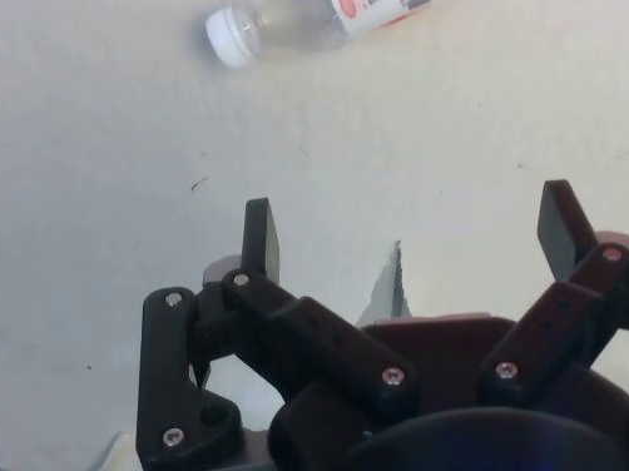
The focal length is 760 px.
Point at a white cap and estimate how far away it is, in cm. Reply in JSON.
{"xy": [227, 38], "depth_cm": 42.8}
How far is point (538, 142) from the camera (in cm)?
52.6
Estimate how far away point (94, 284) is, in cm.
60.0
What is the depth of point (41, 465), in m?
0.750
